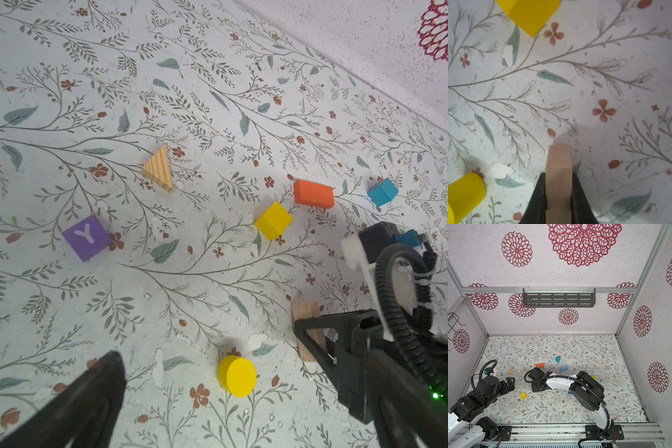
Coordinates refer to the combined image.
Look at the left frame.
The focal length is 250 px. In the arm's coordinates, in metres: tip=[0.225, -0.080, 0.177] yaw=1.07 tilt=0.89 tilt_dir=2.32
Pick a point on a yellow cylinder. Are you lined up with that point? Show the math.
Yellow cylinder: at (237, 375)
Spot straight below the gripper: (176, 341)
Offset right in the picture ~ 0.053 m
Offset up in the picture ~ -0.027 m
Picture right, in the arm's axes = (cos(yaw), sin(yaw)) = (cos(1.07), sin(1.07)) = (0.480, 0.877)
Picture up, in the arm's axes = (-sin(yaw), cos(yaw)) = (-0.877, 0.480)
Move = offset right * picture right + offset up * picture up = 0.053 * (0.480, 0.877) + (-0.027) * (-0.877, 0.480) = (0.049, 0.034) m
Goal = tip + move = (0.225, -0.080) + (0.049, 0.034) = (0.274, -0.046) m
Distance to move = sqrt(0.049**2 + 0.034**2) = 0.060 m
Lined up (within 0.02 m)? 0.060 >= 0.02, so no
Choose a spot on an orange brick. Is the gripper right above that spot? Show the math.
Orange brick: at (313, 194)
Spot straight below the gripper: (176, 341)
Offset right in the picture ~ 0.174 m
Offset up in the picture ~ 0.178 m
Picture right, in the arm's axes = (cos(yaw), sin(yaw)) = (cos(1.07), sin(1.07)) = (0.480, 0.877)
Picture up, in the arm's axes = (-sin(yaw), cos(yaw)) = (-0.877, 0.480)
Move = offset right * picture right + offset up * picture up = 0.174 * (0.480, 0.877) + 0.178 * (-0.877, 0.480) = (-0.073, 0.238) m
Goal = tip + move = (0.225, -0.080) + (-0.073, 0.238) = (0.152, 0.158) m
Distance to move = sqrt((-0.073)**2 + 0.238**2) = 0.249 m
Lined up (within 0.02 m)? 0.249 >= 0.02, so no
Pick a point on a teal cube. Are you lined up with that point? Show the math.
Teal cube: at (382, 191)
Spot straight below the gripper: (176, 341)
Offset right in the picture ~ 0.307 m
Offset up in the picture ~ 0.205 m
Picture right, in the arm's axes = (cos(yaw), sin(yaw)) = (cos(1.07), sin(1.07)) = (0.480, 0.877)
Picture up, in the arm's axes = (-sin(yaw), cos(yaw)) = (-0.877, 0.480)
Move = offset right * picture right + offset up * picture up = 0.307 * (0.480, 0.877) + 0.205 * (-0.877, 0.480) = (-0.032, 0.368) m
Goal = tip + move = (0.225, -0.080) + (-0.032, 0.368) = (0.193, 0.288) m
Distance to move = sqrt((-0.032)**2 + 0.368**2) = 0.369 m
Lined up (within 0.02 m)? 0.369 >= 0.02, so no
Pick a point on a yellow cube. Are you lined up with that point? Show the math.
Yellow cube: at (273, 220)
Spot straight below the gripper: (176, 341)
Offset right in the picture ~ 0.099 m
Offset up in the picture ~ 0.124 m
Picture right, in the arm's axes = (cos(yaw), sin(yaw)) = (cos(1.07), sin(1.07)) = (0.480, 0.877)
Picture up, in the arm's axes = (-sin(yaw), cos(yaw)) = (-0.877, 0.480)
Move = offset right * picture right + offset up * picture up = 0.099 * (0.480, 0.877) + 0.124 * (-0.877, 0.480) = (-0.061, 0.146) m
Goal = tip + move = (0.225, -0.080) + (-0.061, 0.146) = (0.164, 0.066) m
Distance to move = sqrt((-0.061)**2 + 0.146**2) = 0.158 m
Lined up (within 0.02 m)? 0.158 >= 0.02, so no
